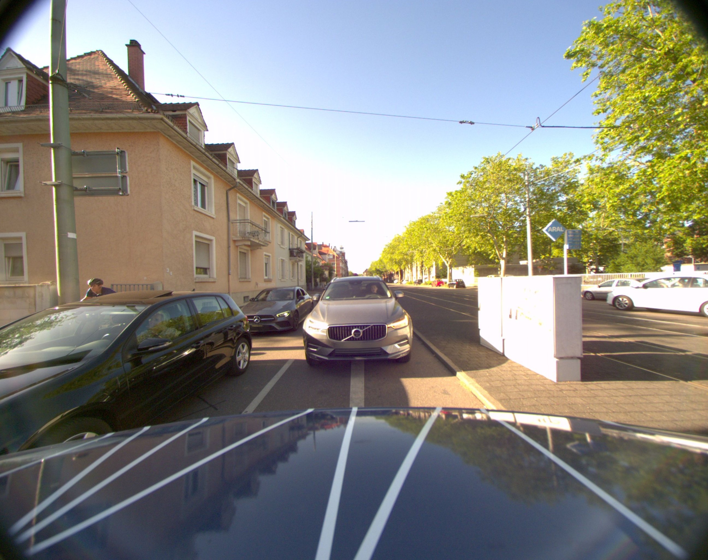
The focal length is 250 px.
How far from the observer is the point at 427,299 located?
1787cm

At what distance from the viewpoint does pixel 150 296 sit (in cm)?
894

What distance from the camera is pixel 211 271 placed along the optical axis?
1257 centimetres

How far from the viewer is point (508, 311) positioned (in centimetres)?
416

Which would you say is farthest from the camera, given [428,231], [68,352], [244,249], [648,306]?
[428,231]

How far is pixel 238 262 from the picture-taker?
598 inches

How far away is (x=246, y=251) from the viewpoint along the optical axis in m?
16.6

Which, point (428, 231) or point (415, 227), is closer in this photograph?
point (428, 231)

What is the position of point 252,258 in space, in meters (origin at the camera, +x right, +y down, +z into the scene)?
(-7.13, -1.69, 17.24)

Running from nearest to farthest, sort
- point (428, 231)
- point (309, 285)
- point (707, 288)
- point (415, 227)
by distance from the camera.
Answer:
1. point (707, 288)
2. point (309, 285)
3. point (428, 231)
4. point (415, 227)

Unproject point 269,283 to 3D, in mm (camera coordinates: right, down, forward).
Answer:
(-7071, 104, 20419)

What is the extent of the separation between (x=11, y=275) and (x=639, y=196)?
29345 mm

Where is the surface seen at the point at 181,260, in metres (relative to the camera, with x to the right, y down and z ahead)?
(-7.21, -0.93, 10.32)

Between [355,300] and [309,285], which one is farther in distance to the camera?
[309,285]

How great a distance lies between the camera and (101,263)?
924 centimetres

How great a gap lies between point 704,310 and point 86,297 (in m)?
17.3

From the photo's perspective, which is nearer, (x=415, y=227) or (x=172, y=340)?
(x=172, y=340)

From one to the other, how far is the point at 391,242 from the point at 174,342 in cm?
7587

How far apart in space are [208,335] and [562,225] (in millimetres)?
30132

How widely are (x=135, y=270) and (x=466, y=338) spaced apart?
11547 millimetres

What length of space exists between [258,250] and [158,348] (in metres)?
15.3

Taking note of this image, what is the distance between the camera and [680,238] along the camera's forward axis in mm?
36342

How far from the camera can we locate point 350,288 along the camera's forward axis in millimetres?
5703
